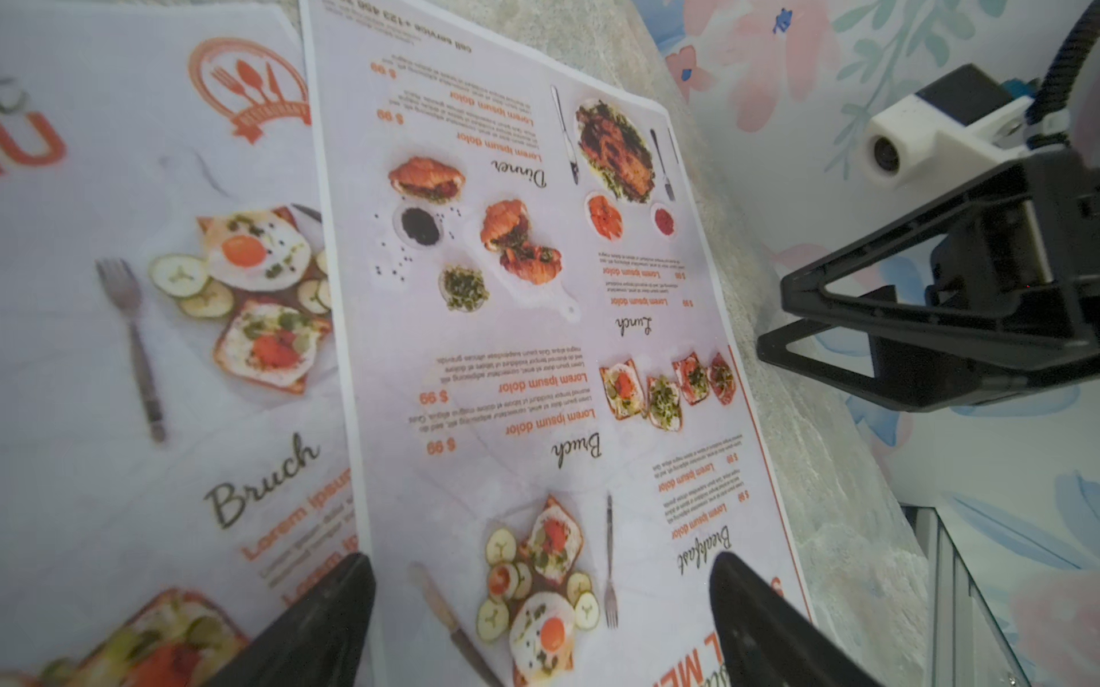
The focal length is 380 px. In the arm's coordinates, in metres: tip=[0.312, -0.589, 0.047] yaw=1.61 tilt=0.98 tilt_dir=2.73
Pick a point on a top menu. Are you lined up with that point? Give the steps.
Top menu: at (563, 476)
Going straight down, the gripper lands at: (486, 555)
Gap right in the picture ≈ 0.030 m
Gap up in the picture ≈ 0.024 m
Picture right, in the arm's axes = (cos(yaw), sin(yaw)) = (cos(1.61), sin(1.61)) = (-0.039, 0.999)
Picture up, in the arm's axes = (-sin(yaw), cos(yaw)) = (-0.999, -0.039)
Move = gap right · picture right + gap up · picture up = 0.030 · (-0.039, 0.999) + 0.024 · (-0.999, -0.039) = (-0.025, 0.029) m
New position = tip + move = (0.312, -0.589) + (-0.025, 0.029) = (0.287, -0.560) m
Distance to move = √((-0.025)² + 0.029²) = 0.038 m
Lined up (within 0.02 m)? 0.038 ≥ 0.02, so no
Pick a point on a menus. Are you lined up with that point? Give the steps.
Menus: at (177, 518)
Going straight down, the gripper lands at: (486, 555)
Gap right in the picture ≈ -0.077 m
Gap up in the picture ≈ 0.011 m
Picture right, in the arm's axes = (cos(yaw), sin(yaw)) = (cos(1.61), sin(1.61)) = (-0.039, 0.999)
Picture up, in the arm's axes = (-sin(yaw), cos(yaw)) = (-0.999, -0.039)
Move = gap right · picture right + gap up · picture up = -0.077 · (-0.039, 0.999) + 0.011 · (-0.999, -0.039) = (-0.008, -0.077) m
New position = tip + move = (0.312, -0.589) + (-0.008, -0.077) = (0.304, -0.666) m
Distance to move = √((-0.008)² + (-0.077)²) = 0.077 m
Lined up (within 0.02 m)? 0.077 ≥ 0.02, so no
